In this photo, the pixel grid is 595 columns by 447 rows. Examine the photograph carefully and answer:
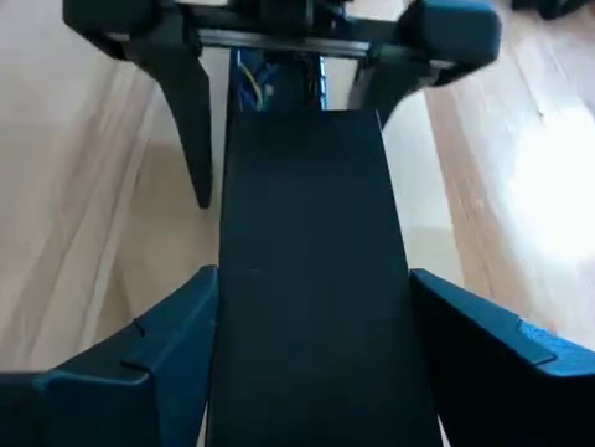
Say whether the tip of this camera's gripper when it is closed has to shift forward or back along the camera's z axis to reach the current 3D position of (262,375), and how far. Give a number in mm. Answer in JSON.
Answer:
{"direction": "back", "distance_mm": 23}

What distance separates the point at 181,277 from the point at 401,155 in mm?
155

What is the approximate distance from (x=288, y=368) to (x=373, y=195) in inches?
2.09

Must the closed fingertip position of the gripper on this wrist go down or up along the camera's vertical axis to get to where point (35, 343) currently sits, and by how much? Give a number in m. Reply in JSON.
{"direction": "down", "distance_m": 0.032}

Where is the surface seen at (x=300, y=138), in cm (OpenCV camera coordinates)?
(0.1, -2.6, 12.5)

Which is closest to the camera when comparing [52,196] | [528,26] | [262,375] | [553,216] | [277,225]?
[262,375]

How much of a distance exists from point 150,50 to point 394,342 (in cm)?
13.8

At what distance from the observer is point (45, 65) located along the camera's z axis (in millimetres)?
249

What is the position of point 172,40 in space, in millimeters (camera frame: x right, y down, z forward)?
(-48, -70, 152)

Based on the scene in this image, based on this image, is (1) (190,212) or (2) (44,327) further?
(1) (190,212)

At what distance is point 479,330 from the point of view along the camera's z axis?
0.239ft

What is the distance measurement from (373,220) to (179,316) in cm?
5.8

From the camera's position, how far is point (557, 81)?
0.329m

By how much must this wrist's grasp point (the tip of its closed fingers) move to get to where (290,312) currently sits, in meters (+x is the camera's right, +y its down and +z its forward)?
(-0.010, 0.002, -0.015)

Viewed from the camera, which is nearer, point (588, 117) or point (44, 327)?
point (44, 327)

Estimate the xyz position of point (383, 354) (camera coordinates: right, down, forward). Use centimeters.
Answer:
(1.9, 2.9, 8.9)

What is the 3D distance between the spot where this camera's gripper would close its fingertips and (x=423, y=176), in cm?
16.7

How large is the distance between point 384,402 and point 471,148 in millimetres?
231

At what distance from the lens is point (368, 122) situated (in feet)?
0.427

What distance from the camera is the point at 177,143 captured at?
0.235 meters

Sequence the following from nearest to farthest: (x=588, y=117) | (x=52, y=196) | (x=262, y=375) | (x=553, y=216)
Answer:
1. (x=262, y=375)
2. (x=52, y=196)
3. (x=553, y=216)
4. (x=588, y=117)

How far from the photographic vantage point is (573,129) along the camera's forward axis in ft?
0.989

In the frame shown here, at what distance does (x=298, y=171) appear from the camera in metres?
0.118

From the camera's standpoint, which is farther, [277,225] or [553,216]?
[553,216]

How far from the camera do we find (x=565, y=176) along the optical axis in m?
0.274

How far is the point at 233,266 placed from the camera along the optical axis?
0.100 meters

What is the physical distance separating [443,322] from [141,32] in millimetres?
143
